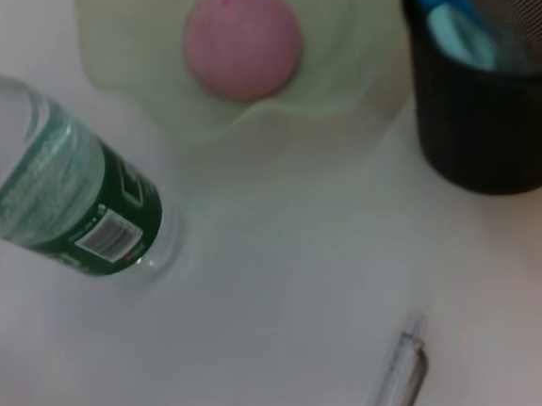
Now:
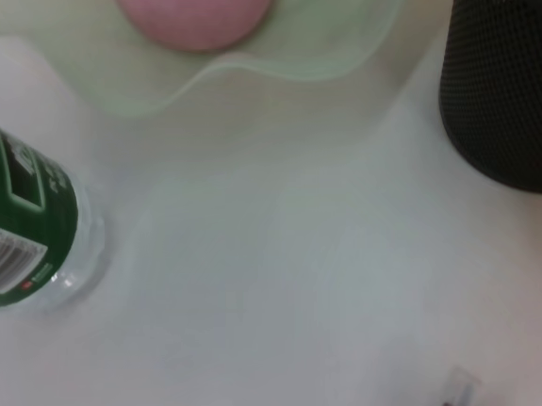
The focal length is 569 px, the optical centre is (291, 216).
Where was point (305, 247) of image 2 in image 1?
[320, 236]
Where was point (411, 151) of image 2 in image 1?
[397, 167]
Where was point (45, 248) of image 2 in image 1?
[142, 232]
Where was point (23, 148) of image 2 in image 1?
[128, 165]
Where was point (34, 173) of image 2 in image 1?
[136, 181]
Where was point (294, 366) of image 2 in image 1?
[311, 320]
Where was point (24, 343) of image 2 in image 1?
[119, 307]
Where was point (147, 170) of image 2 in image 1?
[207, 184]
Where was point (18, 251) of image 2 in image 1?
[126, 232]
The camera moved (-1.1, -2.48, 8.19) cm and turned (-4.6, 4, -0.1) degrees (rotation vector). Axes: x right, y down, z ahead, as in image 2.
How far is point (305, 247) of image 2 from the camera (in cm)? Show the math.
Match in image 1: (320, 236)
Lens distortion: small
Without the rotation = (320, 236) rotated by (4.6, -4, 0.1) degrees = (280, 190)
Shift in y = 190 − 247 = -57 px
Pixels from centre = 190 − 216 = -26 px
Depth = (focal length × move down − pixels from centre × move ahead) ÷ shift = (569 × (-2.48) − (-26) × 8.19) ÷ (-57) = (-1411.12 − (-212.94)) ÷ (-57) = -1198.18 ÷ (-57) = 21.0 cm
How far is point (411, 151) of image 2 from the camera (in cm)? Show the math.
Match in image 1: (397, 167)
Lens distortion: small
Without the rotation = (397, 167) rotated by (4.6, -4, 0.1) degrees = (357, 121)
Shift in x = 357 − 411 = -54 px
Pixels from centre = 357 − 291 = 66 px
Depth = (focal length × move right − pixels from centre × move ahead) ÷ shift = (569 × (-1.1) − 66 × 8.19) ÷ (-54) = (-625.9 − 540.54) ÷ (-54) = -1166.44 ÷ (-54) = 21.6 cm
